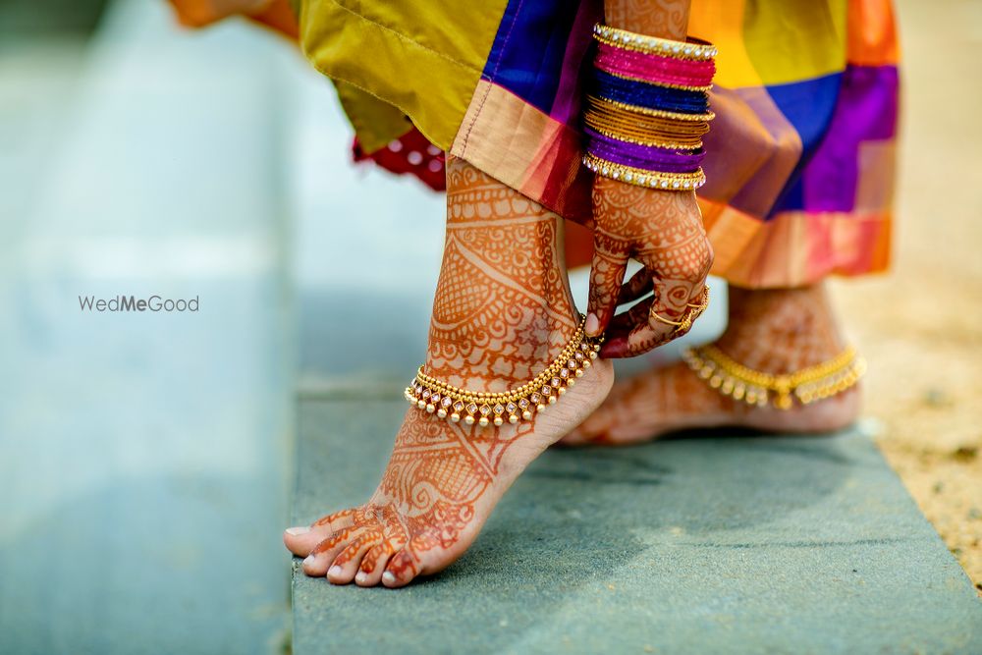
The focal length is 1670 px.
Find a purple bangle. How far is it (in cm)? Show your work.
Location: (643, 154)
Edge pixels: (589, 144), (698, 165)
Size in the image = sqrt((698 - 589)^2 + (165 - 144)^2) = 111 px
Physical size: about 6.1 cm
Distance from the camera = focal length * physical size / size in the image = 1670 * 6.1 / 111 = 91.8 cm
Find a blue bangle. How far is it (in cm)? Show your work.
Location: (648, 94)
Edge pixels: (592, 83), (708, 106)
Size in the image = sqrt((708 - 592)^2 + (106 - 83)^2) = 118 px
Physical size: about 6.5 cm
Distance from the camera = focal length * physical size / size in the image = 1670 * 6.5 / 118 = 92.0 cm
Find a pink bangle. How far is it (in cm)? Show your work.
Location: (655, 68)
Edge pixels: (595, 57), (712, 78)
Size in the image = sqrt((712 - 595)^2 + (78 - 57)^2) = 119 px
Physical size: about 6.5 cm
Distance from the camera = focal length * physical size / size in the image = 1670 * 6.5 / 119 = 91.2 cm
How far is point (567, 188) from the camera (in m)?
0.96
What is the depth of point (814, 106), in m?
1.07
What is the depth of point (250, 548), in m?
1.19
